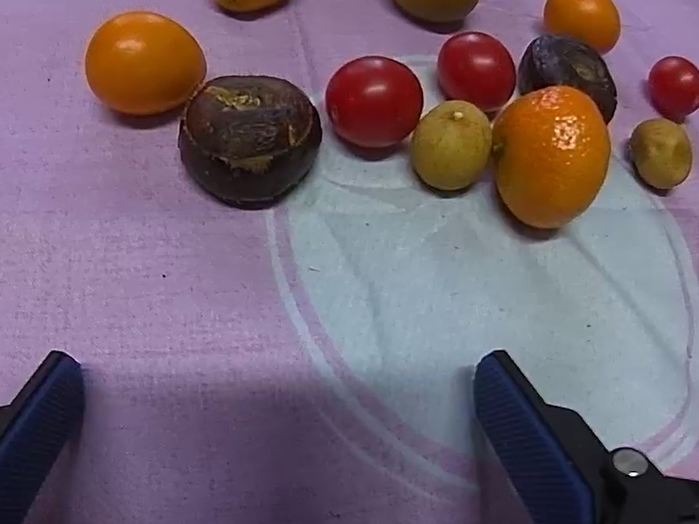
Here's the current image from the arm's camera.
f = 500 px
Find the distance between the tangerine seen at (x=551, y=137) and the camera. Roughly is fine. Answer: around 5in
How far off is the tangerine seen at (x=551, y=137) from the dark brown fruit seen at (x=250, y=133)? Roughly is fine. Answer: around 3in
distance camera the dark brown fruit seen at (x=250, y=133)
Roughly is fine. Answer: around 5in
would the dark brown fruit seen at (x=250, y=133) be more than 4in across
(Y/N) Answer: N
